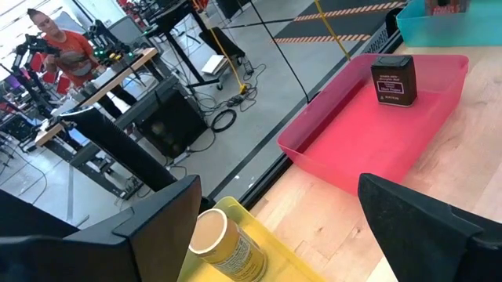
<question>distance from fingertips to the pink tray located at (353,136)?
a: 14.7 inches
b: 32.2 inches
c: 70.2 inches
d: 6.7 inches</question>
<answer>a: 14.7 inches</answer>
<question>In the wrist view, how should the gripper be shifted to sit in line with the dark box located at (393,67)?
a: right: 8.3 inches / up: 1.3 inches
b: left: 8.3 inches / down: 1.3 inches
c: right: 8.3 inches / down: 1.3 inches
d: left: 8.3 inches / up: 1.3 inches</question>
<answer>a: right: 8.3 inches / up: 1.3 inches</answer>
<question>Which side would I find the tan cylindrical spice jar located at (222,244) on relative to my fingers, left or right?
a: right
b: left</question>
<answer>b: left</answer>
<question>How much should the hand move up or down, in its own frame, to line up with the tan cylindrical spice jar located at (222,244)?
a: down: 5.8 inches
b: up: 5.8 inches</question>
<answer>a: down: 5.8 inches</answer>
<question>What's the range from the camera to the tan cylindrical spice jar located at (222,244)?
a: 11.2 inches
b: 3.2 inches
c: 6.0 inches</question>
<answer>a: 11.2 inches</answer>
